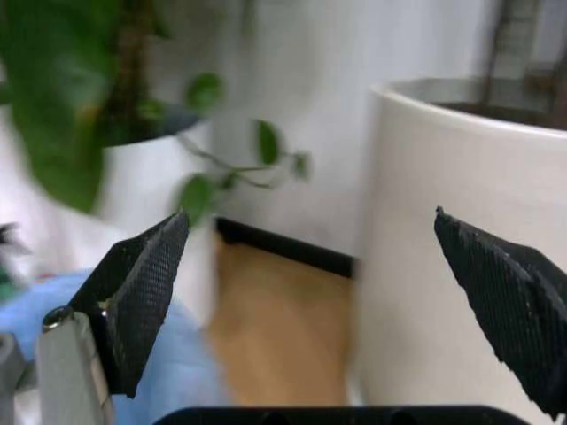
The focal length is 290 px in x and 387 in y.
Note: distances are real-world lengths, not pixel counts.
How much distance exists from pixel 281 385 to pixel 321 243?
41.1 cm

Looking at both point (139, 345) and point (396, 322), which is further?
point (396, 322)

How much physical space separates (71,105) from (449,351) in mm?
523

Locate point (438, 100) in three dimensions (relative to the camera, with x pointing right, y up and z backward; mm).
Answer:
(266, 146, -482)

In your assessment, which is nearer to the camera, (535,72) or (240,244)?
(535,72)

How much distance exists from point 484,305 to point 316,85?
0.807 metres

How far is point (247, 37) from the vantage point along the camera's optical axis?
898 millimetres

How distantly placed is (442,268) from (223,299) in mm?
679

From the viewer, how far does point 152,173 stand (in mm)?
538

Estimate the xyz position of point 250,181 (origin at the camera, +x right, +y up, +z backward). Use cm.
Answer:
(-11.4, 9.2, -104.9)

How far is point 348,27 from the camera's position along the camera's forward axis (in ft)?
2.472

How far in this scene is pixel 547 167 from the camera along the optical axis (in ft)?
0.719

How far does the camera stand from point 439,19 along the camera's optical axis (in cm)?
65.4

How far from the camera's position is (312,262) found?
99.7cm

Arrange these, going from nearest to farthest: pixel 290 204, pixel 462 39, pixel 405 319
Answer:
pixel 405 319 → pixel 462 39 → pixel 290 204

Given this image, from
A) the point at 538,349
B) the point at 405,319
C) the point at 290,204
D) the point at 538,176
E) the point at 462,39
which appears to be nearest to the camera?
the point at 538,349

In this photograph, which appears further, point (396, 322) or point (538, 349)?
point (396, 322)

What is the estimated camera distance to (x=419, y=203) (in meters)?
0.327

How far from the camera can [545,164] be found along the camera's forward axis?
0.220 metres

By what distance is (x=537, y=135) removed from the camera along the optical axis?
221mm

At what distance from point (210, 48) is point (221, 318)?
0.667 metres

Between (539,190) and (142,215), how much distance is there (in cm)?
57.9

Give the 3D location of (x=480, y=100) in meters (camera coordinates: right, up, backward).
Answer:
(0.324, 0.141, -0.463)
